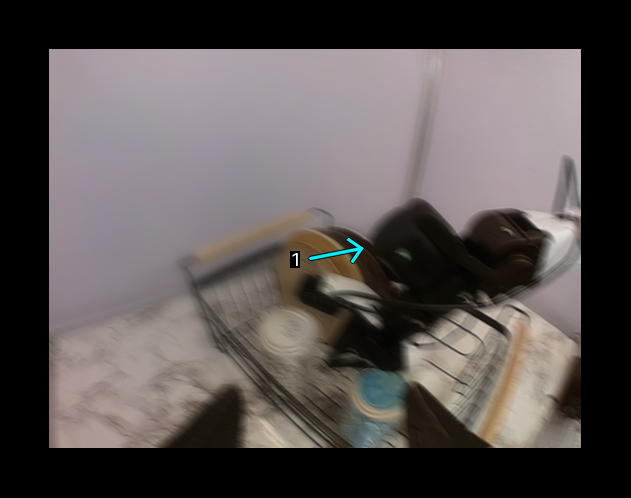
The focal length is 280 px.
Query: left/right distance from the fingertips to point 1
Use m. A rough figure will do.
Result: right by 0.06 metres
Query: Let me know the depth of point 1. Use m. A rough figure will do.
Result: 0.45 metres
